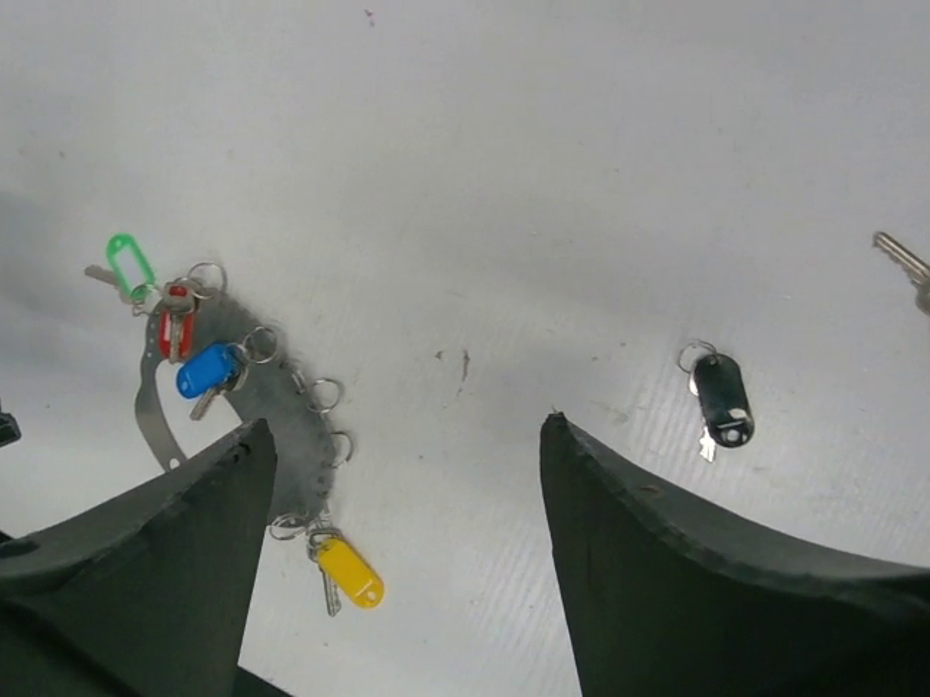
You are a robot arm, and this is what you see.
Suppose the black-tagged key near (715, 371) was the goal and the gripper had been traveling to the right as the camera sees it. Has it stopped short or overshot?
1: overshot
2: stopped short
2
Which gripper side, left or right, should face the black-tagged key near (715, 371) for a sideways push, as the camera sees it?
1: right
2: left
1
